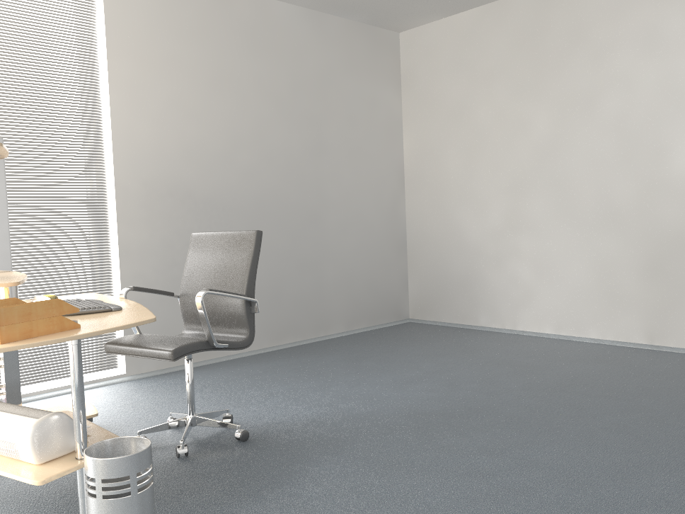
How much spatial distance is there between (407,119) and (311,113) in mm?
1242

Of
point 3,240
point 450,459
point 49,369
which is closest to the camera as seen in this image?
point 450,459

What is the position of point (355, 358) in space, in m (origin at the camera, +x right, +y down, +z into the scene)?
(0.10, 0.80, 4.92)

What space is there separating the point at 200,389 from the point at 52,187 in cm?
168

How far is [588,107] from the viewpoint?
16.6 feet

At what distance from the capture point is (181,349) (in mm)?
2820

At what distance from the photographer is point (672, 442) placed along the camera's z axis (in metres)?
2.87

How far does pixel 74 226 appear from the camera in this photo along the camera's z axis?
14.2 ft

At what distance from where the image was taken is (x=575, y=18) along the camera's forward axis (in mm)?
5095

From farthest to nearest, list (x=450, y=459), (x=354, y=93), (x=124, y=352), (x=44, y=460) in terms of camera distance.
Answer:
(x=354, y=93), (x=124, y=352), (x=450, y=459), (x=44, y=460)

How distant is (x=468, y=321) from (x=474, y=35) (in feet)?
8.84

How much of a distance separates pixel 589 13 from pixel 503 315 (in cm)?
264

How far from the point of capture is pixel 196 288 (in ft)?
11.1

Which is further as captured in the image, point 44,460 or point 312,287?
point 312,287

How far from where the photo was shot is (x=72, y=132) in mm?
4298

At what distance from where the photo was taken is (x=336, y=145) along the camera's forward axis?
5.88 metres

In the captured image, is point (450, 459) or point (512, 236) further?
point (512, 236)

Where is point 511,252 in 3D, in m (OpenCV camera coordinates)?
(1.53, -0.04, 5.67)

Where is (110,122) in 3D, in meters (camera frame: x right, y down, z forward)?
(-1.63, -0.95, 4.41)

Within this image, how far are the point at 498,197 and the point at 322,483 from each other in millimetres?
3791

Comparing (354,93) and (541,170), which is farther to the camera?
(354,93)

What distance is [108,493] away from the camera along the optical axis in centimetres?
195

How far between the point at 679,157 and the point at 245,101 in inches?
133
